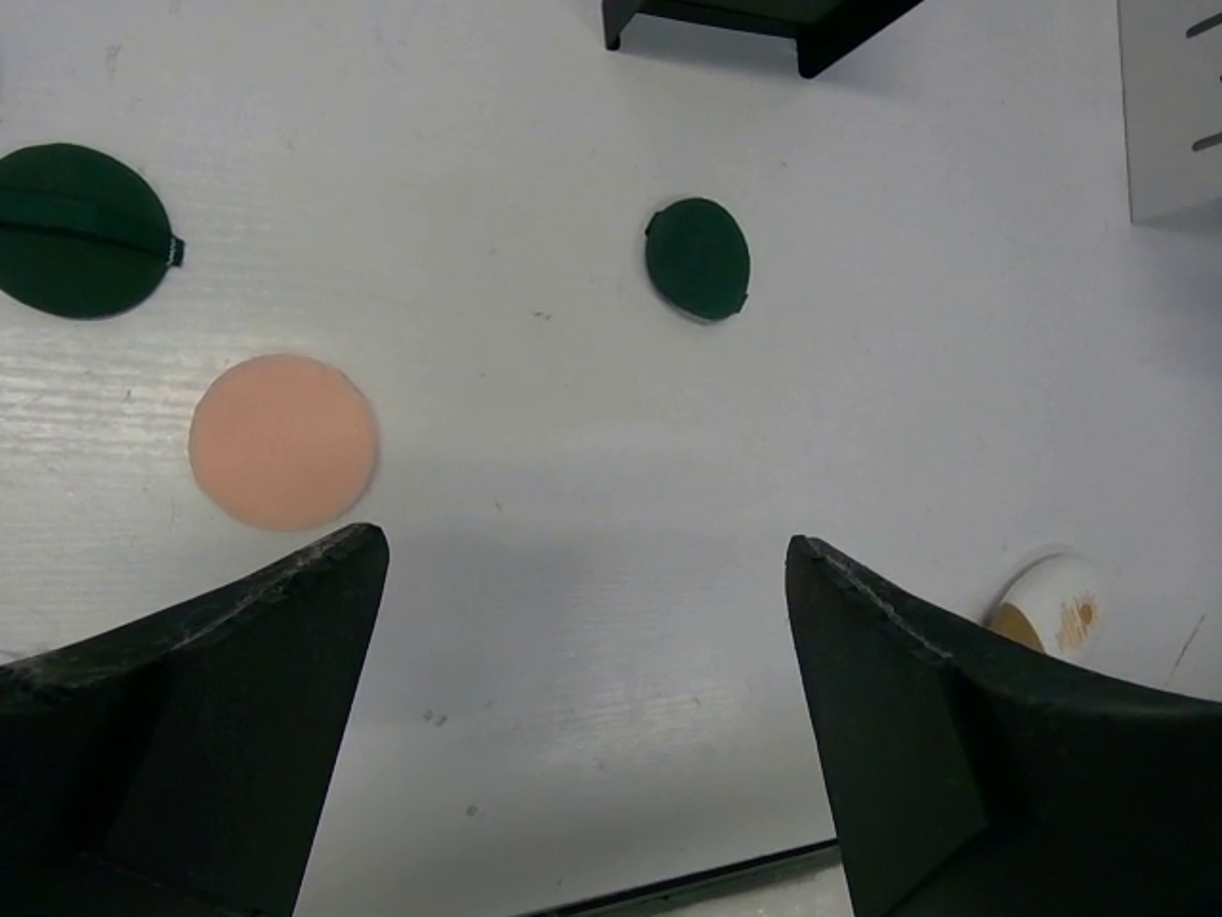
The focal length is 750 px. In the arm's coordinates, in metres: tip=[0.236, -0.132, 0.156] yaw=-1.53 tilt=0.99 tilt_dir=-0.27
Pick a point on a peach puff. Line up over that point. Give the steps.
Peach puff: pixel (283, 440)
Going straight down, the gripper lands at: (429, 522)
Error right in the image ≈ -0.051 m
Error up in the image ≈ 0.028 m
Image right, in the arm's axes = (cos(yaw), sin(yaw)) = (cos(-1.53), sin(-1.53)) = (0.041, -0.999)
Image up, in the arm's axes = (-sin(yaw), cos(yaw)) = (0.999, 0.041)
Move = error right · image right + error up · image up = -0.051 · (0.041, -0.999) + 0.028 · (0.999, 0.041) = (0.026, 0.052) m
Goal = tip + move = (0.236, -0.132) + (0.026, 0.052) = (0.262, -0.080) m
Distance to move = √(0.026² + 0.052²) = 0.058 m
Lined up before moving (within 0.02 m)? 0.058 ≥ 0.02, so no
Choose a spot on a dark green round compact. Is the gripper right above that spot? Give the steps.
Dark green round compact: pixel (697, 258)
Going straight down, the gripper lands at: (429, 522)
Error right in the image ≈ 0.111 m
Error up in the image ≈ 0.113 m
Image right, in the arm's axes = (cos(yaw), sin(yaw)) = (cos(-1.53), sin(-1.53)) = (0.041, -0.999)
Image up, in the arm's axes = (-sin(yaw), cos(yaw)) = (0.999, 0.041)
Move = error right · image right + error up · image up = 0.111 · (0.041, -0.999) + 0.113 · (0.999, 0.041) = (0.117, -0.106) m
Goal = tip + move = (0.236, -0.132) + (0.117, -0.106) = (0.353, -0.238) m
Distance to move = √(0.117² + (-0.106)²) = 0.158 m
Lined up (within 0.02 m)? 0.158 ≥ 0.02, so no
